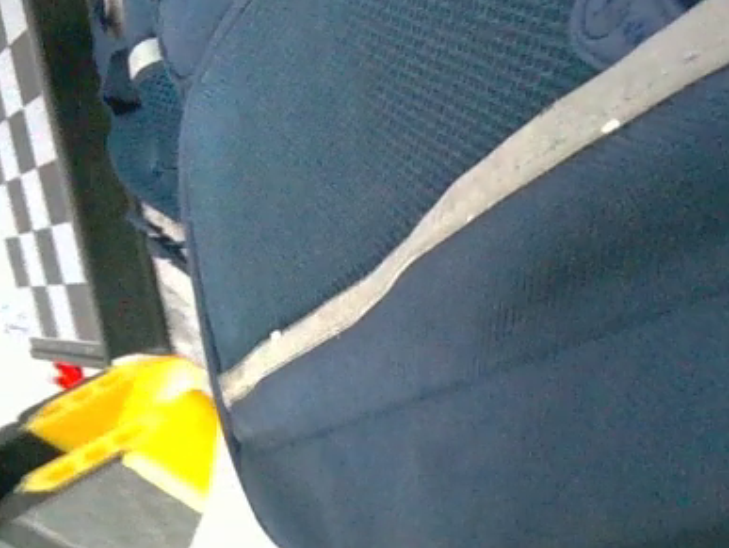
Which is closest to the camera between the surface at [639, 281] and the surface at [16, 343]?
the surface at [639, 281]
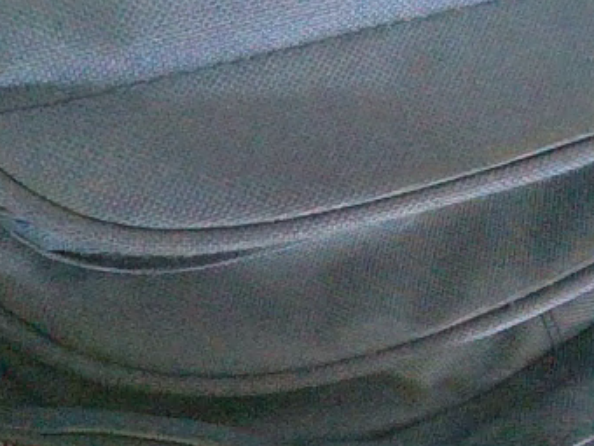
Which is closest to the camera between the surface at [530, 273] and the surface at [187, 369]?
the surface at [187, 369]
